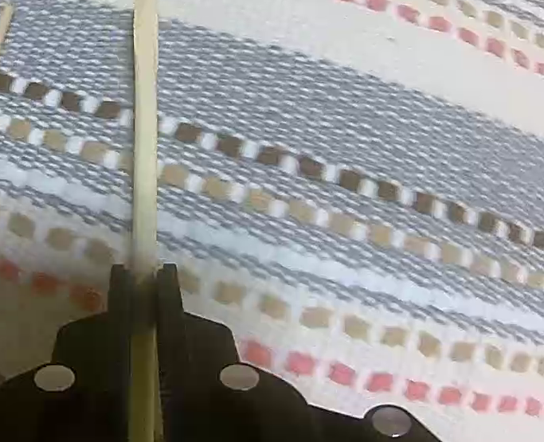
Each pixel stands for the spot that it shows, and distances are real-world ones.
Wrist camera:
distance between point [10, 250] and point [244, 314] ... 0.07 metres
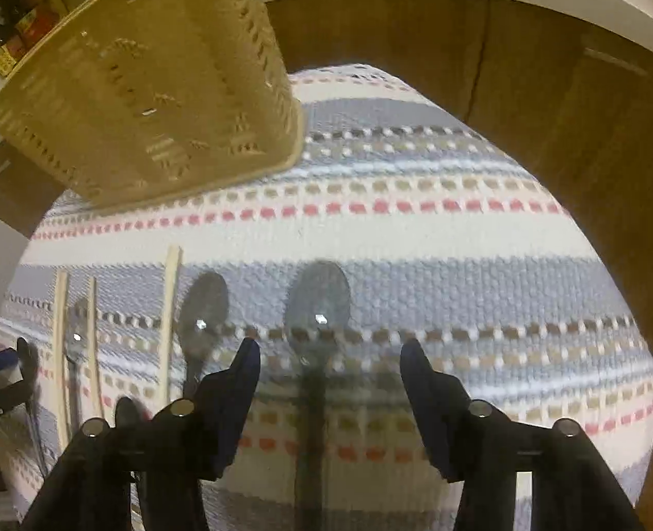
distance between point [444, 71] and point [492, 370] ... 0.32 metres
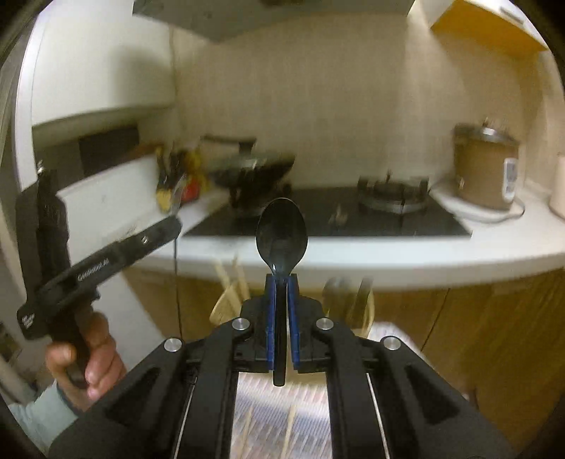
distance between point [118, 200] and point [189, 191] ... 0.32 metres
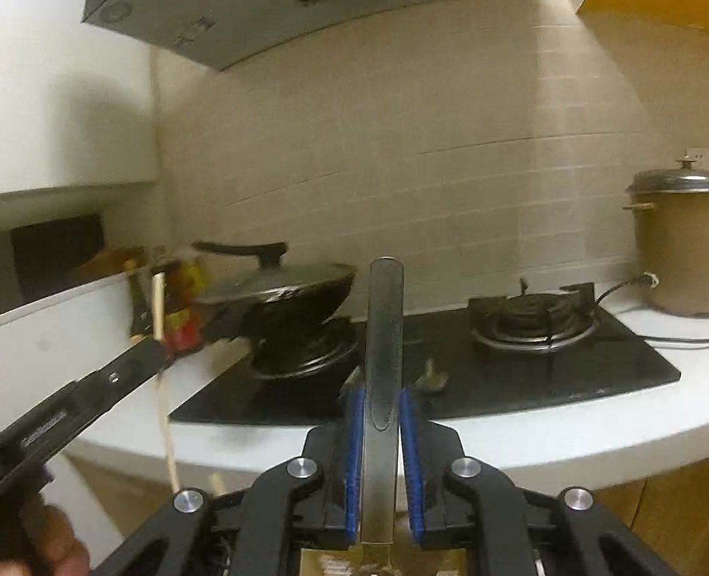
distance between point [222, 457] and point [278, 405] ... 0.12 metres
